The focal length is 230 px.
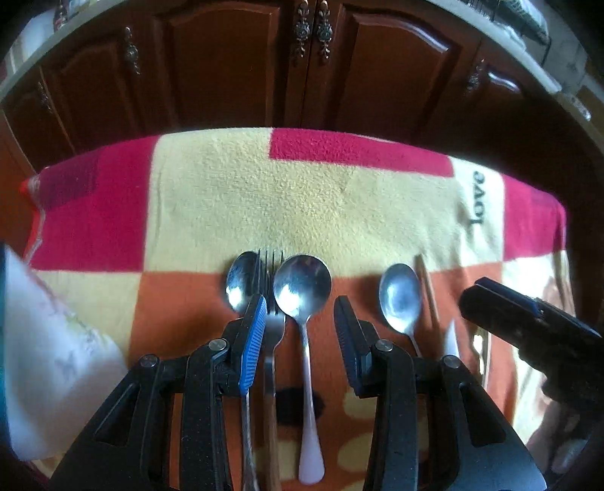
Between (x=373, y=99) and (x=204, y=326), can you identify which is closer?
(x=204, y=326)

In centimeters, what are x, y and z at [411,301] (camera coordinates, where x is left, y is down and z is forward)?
(-8.2, 3.9, 15.2)

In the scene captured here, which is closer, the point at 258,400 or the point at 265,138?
the point at 258,400

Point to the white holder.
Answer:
(45,362)

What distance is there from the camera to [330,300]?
15.5 centimetres

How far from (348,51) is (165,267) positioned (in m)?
0.517

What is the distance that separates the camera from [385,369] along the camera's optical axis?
0.067 m

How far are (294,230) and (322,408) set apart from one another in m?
0.121

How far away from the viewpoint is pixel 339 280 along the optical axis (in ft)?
0.532

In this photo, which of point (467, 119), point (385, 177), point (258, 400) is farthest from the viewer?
point (467, 119)

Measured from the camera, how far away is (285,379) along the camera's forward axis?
0.127 meters

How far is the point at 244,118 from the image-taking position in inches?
19.90

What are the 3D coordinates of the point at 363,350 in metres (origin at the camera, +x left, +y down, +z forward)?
(-0.023, 0.037, 0.076)

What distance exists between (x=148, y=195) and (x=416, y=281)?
8.30 inches

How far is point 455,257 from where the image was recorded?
6.84 inches

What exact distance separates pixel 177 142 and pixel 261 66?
0.395 meters

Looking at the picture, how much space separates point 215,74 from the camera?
0.392 metres

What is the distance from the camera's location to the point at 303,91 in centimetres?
45.0
